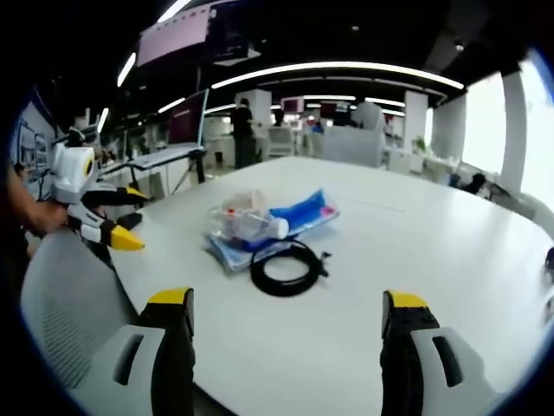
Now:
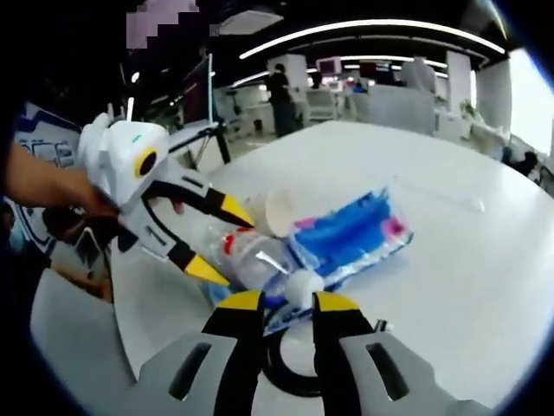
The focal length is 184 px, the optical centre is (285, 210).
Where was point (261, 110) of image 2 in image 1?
[223, 142]
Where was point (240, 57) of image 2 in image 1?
[212, 87]
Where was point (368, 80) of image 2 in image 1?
[326, 120]
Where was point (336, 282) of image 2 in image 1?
[294, 234]
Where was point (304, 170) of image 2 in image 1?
[268, 188]
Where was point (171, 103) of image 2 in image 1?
[139, 123]
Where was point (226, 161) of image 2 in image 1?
[201, 181]
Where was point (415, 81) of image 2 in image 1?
[367, 123]
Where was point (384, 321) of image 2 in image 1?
[326, 254]
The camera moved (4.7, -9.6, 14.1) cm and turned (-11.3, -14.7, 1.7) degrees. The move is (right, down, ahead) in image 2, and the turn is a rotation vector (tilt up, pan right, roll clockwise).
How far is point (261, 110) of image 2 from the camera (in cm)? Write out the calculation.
Same point in image 1: (223, 142)
Lens distortion: too large to triangulate
Estimated depth ≈ 419.5 cm
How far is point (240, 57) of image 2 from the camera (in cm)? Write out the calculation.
Same point in image 1: (212, 87)
Lens distortion: too large to triangulate
Estimated depth ≈ 395.0 cm
